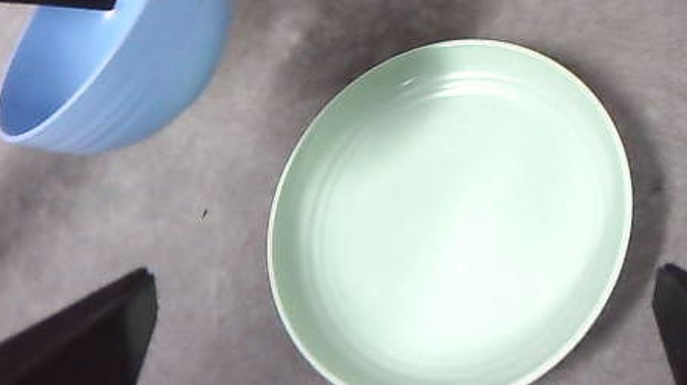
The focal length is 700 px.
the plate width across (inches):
7.6
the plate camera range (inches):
14.7
